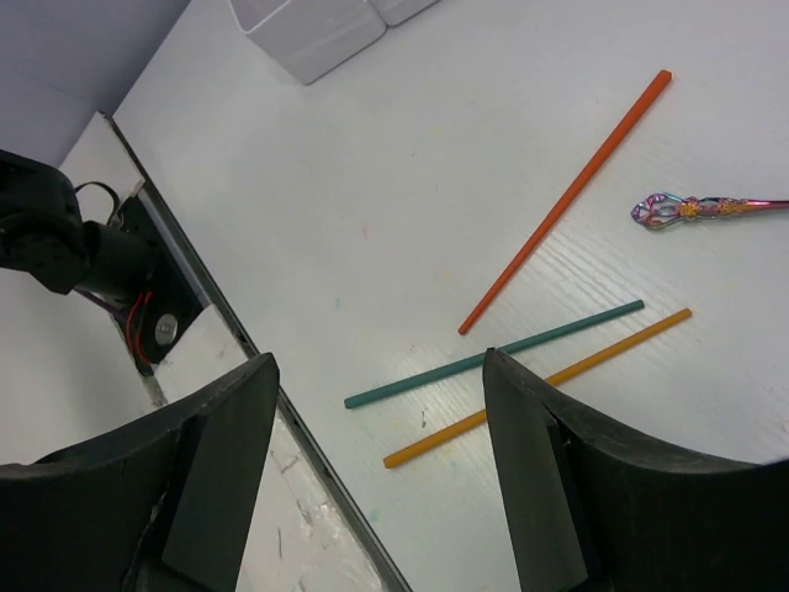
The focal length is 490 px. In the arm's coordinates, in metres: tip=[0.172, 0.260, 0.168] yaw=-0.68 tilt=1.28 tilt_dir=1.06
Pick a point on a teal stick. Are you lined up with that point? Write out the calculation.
Teal stick: pixel (459, 366)
Spot straight below the gripper: (521, 415)
Gap right in the image: about -0.034 m
Gap up in the image: about 0.031 m
Image right, in the arm's axes = (cos(yaw), sin(yaw)) = (cos(-0.68), sin(-0.68)) = (0.778, -0.629)
Image up, in the arm's axes = (-sin(yaw), cos(yaw)) = (0.629, 0.778)
Move = gap right * image right + gap up * image up = -0.034 * (0.778, -0.629) + 0.031 * (0.629, 0.778) = (-0.007, 0.046) m
Goal = tip + move = (0.172, 0.260) + (-0.007, 0.046) = (0.165, 0.306) m
Length of the move = sqrt((-0.007)^2 + 0.046^2) = 0.047 m
Lined up (within 0.02 m)? 0.047 >= 0.02, so no
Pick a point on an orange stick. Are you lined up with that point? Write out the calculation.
Orange stick: pixel (661, 80)
Spot straight below the gripper: (521, 415)
Gap right in the image: about 0.102 m
Gap up in the image: about 0.174 m
Image right, in the arm's axes = (cos(yaw), sin(yaw)) = (cos(-0.68), sin(-0.68)) = (0.778, -0.629)
Image up, in the arm's axes = (-sin(yaw), cos(yaw)) = (0.629, 0.778)
Move = gap right * image right + gap up * image up = 0.102 * (0.778, -0.629) + 0.174 * (0.629, 0.778) = (0.189, 0.071) m
Goal = tip + move = (0.172, 0.260) + (0.189, 0.071) = (0.361, 0.331) m
Length of the move = sqrt(0.189^2 + 0.071^2) = 0.202 m
Lined up (within 0.02 m)? 0.202 >= 0.02, so no
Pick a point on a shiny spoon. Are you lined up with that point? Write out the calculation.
Shiny spoon: pixel (661, 210)
Spot straight below the gripper: (521, 415)
Gap right in the image: about 0.087 m
Gap up in the image: about 0.099 m
Image right, in the arm's axes = (cos(yaw), sin(yaw)) = (cos(-0.68), sin(-0.68)) = (0.778, -0.629)
Image up, in the arm's axes = (-sin(yaw), cos(yaw)) = (0.629, 0.778)
Move = gap right * image right + gap up * image up = 0.087 * (0.778, -0.629) + 0.099 * (0.629, 0.778) = (0.130, 0.022) m
Goal = tip + move = (0.172, 0.260) + (0.130, 0.022) = (0.302, 0.282) m
Length of the move = sqrt(0.130^2 + 0.022^2) = 0.132 m
Lined up (within 0.02 m)? 0.132 >= 0.02, so no
